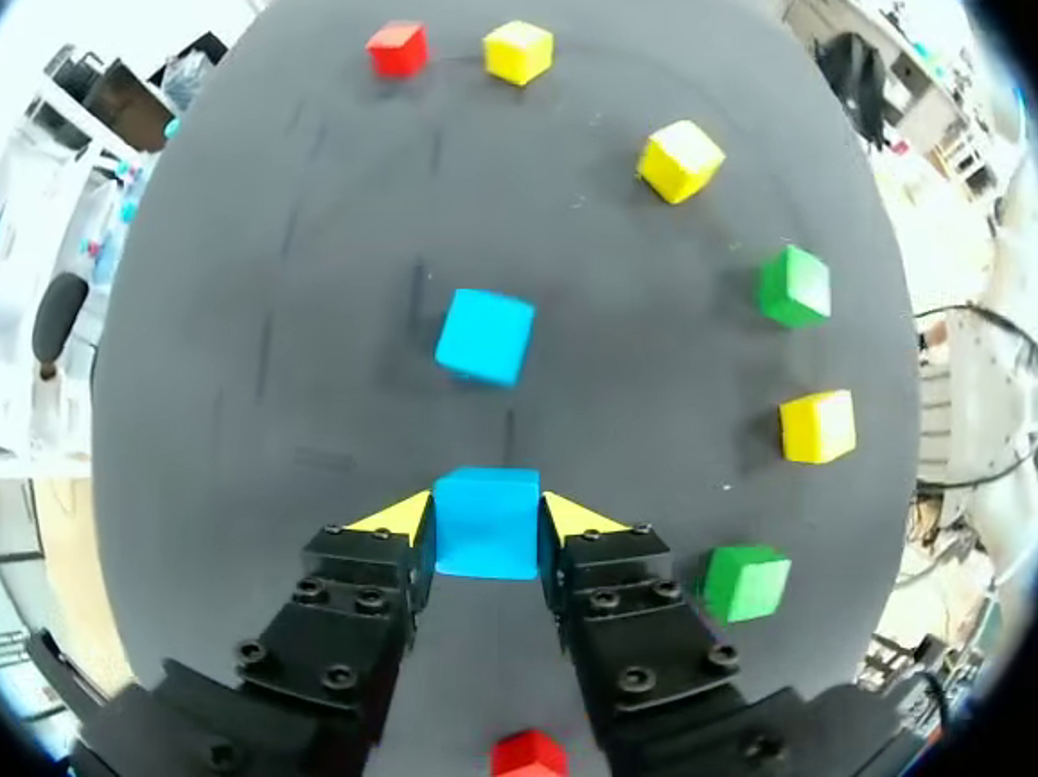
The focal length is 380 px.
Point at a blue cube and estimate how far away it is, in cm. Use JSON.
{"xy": [487, 329], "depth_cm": 14.1}
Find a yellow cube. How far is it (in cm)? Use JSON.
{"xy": [681, 157], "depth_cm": 14.9}
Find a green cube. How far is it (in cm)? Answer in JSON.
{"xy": [746, 575], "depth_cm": 11.4}
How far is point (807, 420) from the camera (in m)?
0.130
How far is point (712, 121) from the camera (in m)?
0.188
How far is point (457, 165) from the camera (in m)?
0.190
